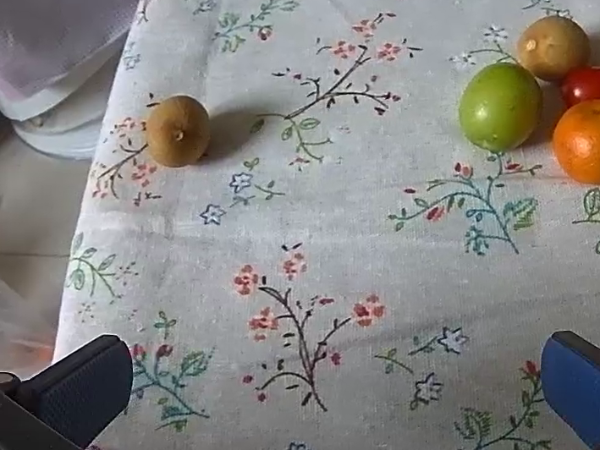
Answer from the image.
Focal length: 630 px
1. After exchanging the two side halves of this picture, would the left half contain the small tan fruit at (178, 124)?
No
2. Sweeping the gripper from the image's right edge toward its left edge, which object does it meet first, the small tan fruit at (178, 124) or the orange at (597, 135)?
The orange
